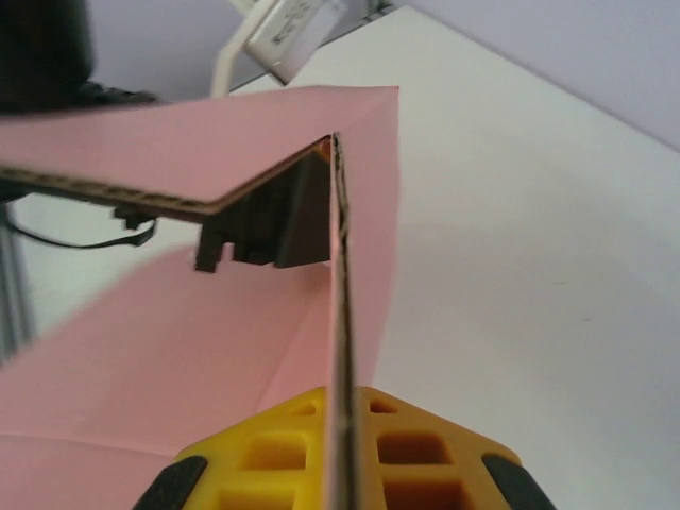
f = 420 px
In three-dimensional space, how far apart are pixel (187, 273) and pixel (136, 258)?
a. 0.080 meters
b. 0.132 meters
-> a
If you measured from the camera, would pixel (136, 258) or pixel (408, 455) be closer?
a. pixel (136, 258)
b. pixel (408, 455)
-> b
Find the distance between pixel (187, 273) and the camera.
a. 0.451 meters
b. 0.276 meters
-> a
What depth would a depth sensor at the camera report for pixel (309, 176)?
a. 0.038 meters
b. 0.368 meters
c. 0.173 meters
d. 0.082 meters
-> c
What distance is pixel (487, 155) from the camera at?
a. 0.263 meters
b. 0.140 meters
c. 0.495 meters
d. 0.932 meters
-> c
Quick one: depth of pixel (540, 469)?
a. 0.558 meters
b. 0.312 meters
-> b
